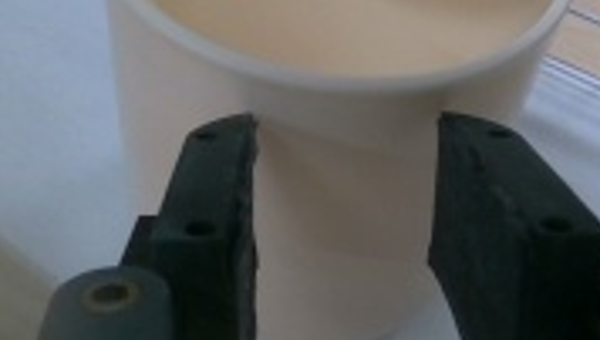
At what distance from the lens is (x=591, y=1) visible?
0.926ft

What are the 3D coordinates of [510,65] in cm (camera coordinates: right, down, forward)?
(2.9, -1.4, 10.0)

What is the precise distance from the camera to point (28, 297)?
7.59 inches

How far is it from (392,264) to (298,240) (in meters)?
0.024

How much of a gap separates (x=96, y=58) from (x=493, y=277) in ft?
0.575

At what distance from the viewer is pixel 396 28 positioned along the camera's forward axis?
18.6 centimetres

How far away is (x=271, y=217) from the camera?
120 mm

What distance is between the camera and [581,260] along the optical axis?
0.238ft

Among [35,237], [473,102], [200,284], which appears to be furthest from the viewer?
[35,237]

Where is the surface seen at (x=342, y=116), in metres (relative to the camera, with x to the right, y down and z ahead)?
(0.005, -0.007, 0.096)

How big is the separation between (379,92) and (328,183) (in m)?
0.020

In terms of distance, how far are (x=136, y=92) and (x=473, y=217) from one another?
62 millimetres

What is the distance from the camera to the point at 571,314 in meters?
0.075

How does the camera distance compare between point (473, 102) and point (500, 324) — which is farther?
point (473, 102)

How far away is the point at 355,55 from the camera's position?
0.630 ft

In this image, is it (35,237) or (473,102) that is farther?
(35,237)

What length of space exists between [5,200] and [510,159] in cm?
14.7

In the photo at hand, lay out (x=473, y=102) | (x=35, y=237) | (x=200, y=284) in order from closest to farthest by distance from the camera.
1. (x=200, y=284)
2. (x=473, y=102)
3. (x=35, y=237)

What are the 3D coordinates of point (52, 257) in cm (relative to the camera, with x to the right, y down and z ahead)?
(-6.2, 2.2, 18.2)

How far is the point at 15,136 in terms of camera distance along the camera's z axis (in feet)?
0.673

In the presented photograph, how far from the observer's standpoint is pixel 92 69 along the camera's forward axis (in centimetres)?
22.4

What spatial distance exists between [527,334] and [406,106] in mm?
33
